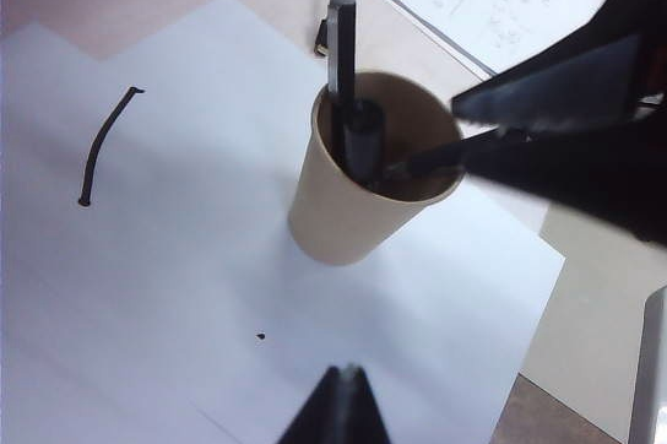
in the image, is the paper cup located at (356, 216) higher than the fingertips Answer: yes
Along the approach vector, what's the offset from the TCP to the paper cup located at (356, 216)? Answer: 6 in
